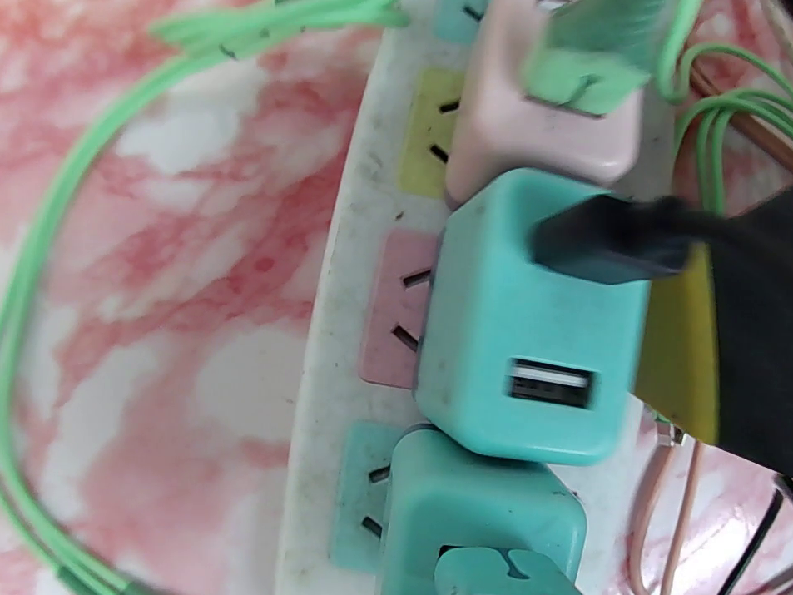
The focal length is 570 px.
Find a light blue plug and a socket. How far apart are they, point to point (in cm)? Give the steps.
Light blue plug: at (527, 352), depth ≈ 7.5 cm
Socket: at (388, 349), depth ≈ 11.6 cm
Difference across the image ≈ 2.4 cm
Depth difference = 11.6 - 7.5 = 4.1 cm
Total distance = sqrt(difference across the image^2 + depth difference^2) = sqrt(2.4^2 + 4.1^2) = 4.8 cm
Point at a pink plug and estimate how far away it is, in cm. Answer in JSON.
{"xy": [506, 130], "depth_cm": 7.4}
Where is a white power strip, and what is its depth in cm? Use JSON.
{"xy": [314, 589], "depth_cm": 11.5}
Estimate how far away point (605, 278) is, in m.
0.073
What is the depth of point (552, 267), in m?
0.074
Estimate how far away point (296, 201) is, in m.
0.145
